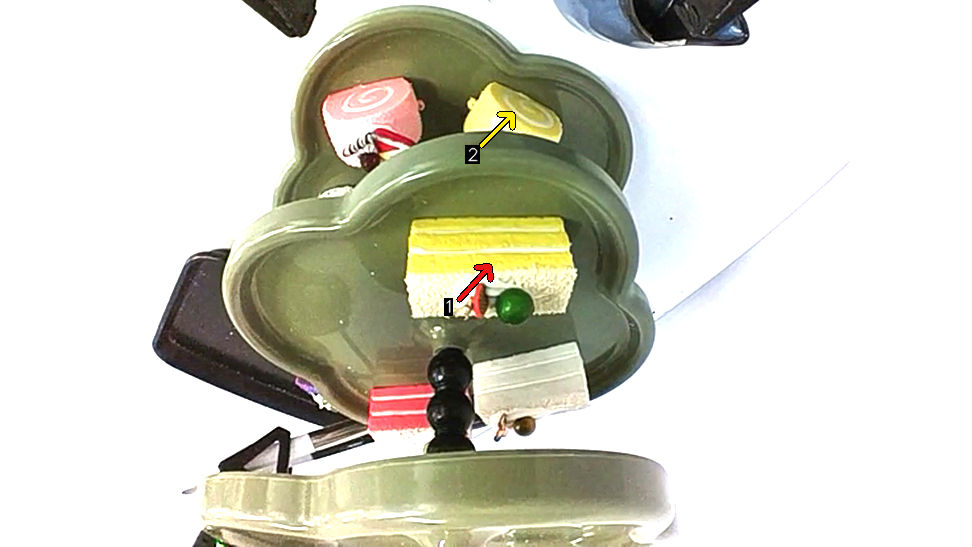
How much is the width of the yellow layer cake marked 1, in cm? 4.0 cm
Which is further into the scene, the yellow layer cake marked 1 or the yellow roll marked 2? the yellow roll
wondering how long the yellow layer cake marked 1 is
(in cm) 6.5 cm
